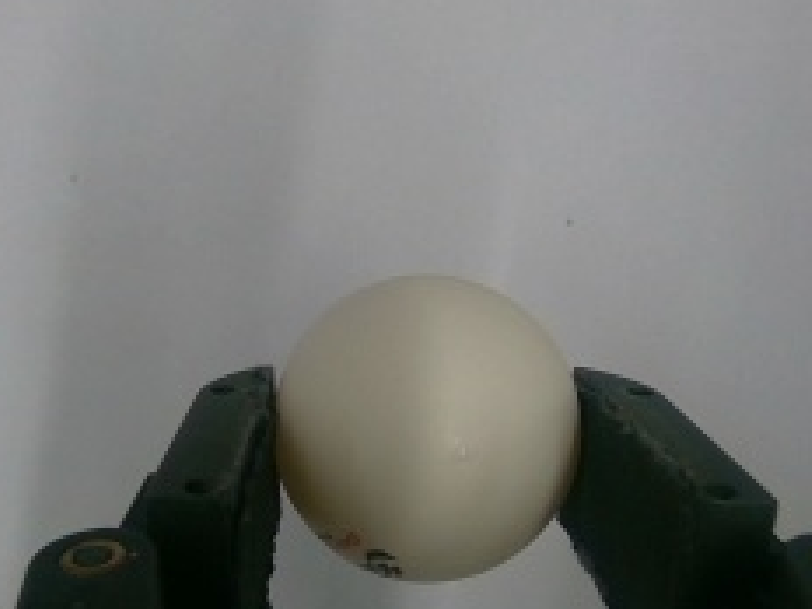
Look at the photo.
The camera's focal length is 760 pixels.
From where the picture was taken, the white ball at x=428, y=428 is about eight centimetres away.
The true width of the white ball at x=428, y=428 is three centimetres.
